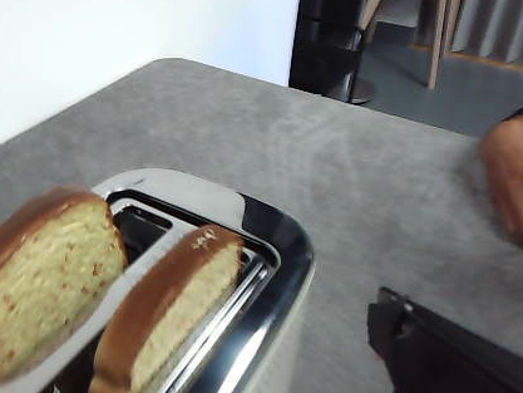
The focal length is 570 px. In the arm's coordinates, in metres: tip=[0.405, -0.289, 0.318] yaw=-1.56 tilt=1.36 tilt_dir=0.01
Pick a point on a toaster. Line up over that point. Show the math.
Toaster: at (267, 308)
Where the gripper would land: below the picture
Gap right in the picture ≈ 0.043 m
Gap up in the picture ≈ 0.123 m
Picture right, in the arm's axes = (cos(yaw), sin(yaw)) = (cos(-1.56), sin(-1.56)) = (0.011, -1.000)
Picture up, in the arm's axes = (-sin(yaw), cos(yaw)) = (1.000, 0.011)
Move = gap right · picture right + gap up · picture up = 0.043 · (0.011, -1.000) + 0.123 · (1.000, 0.011) = (0.123, -0.042) m
New position = tip + move = (0.405, -0.289) + (0.123, -0.042) = (0.528, -0.331) m
Length of the move = √(0.123² + (-0.042)²) = 0.130 m
Already lined up (within 0.02 m)? 0.130 ≥ 0.02, so no
